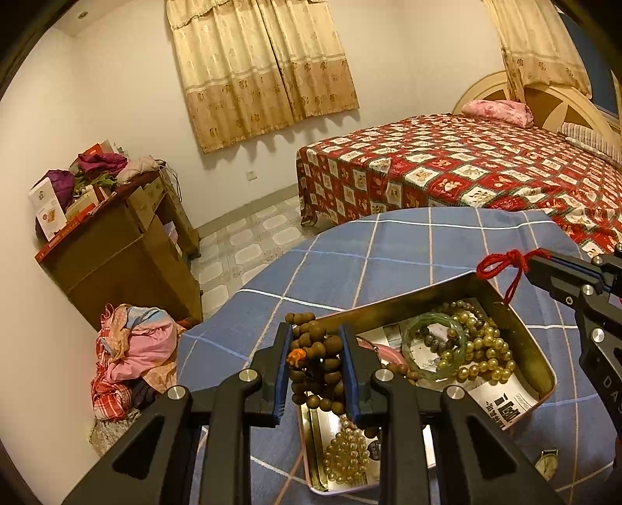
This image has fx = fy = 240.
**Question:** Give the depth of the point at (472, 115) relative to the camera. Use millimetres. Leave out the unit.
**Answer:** 1320

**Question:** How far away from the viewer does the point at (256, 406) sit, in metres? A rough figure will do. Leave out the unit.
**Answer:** 0.06

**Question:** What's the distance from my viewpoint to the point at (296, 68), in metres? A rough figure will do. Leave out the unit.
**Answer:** 1.51

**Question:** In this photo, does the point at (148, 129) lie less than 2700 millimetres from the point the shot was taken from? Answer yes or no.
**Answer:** Yes

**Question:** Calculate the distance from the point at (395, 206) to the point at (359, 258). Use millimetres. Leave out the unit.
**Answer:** 445

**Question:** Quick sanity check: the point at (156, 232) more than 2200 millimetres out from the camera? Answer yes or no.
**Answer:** No

